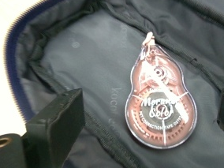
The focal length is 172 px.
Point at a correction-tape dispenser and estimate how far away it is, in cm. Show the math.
Position in the image: (160, 105)
Edges: (137, 59), (175, 146)
Apparent size = sqrt((175 - 137)^2 + (146 - 59)^2) = 95 px
Physical size ≈ 7.8 cm
Distance = focal length * physical size / apparent size = 172 * 7.8 / 95 = 14.1 cm
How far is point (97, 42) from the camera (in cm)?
16.3
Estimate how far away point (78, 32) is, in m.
0.168
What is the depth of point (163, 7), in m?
0.151
